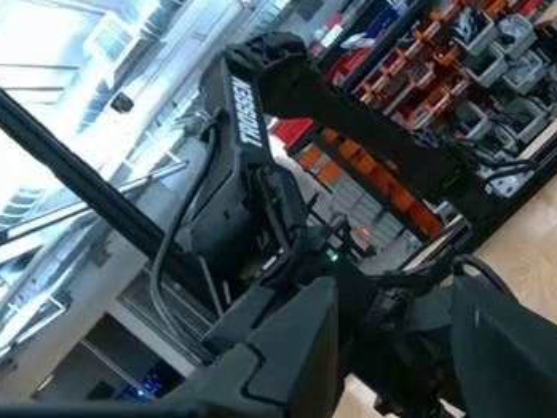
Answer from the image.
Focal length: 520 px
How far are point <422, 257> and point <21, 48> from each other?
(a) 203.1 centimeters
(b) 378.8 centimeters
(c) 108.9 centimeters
b
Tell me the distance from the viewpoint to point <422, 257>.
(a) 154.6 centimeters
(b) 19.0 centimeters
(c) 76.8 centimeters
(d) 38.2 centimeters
c
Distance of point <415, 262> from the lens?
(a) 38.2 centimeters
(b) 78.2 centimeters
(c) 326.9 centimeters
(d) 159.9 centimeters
b
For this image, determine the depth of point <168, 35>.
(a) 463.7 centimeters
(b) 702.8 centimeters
a
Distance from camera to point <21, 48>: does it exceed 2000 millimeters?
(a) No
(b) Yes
b
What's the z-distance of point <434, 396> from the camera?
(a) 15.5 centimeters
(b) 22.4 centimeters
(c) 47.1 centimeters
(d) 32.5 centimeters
d
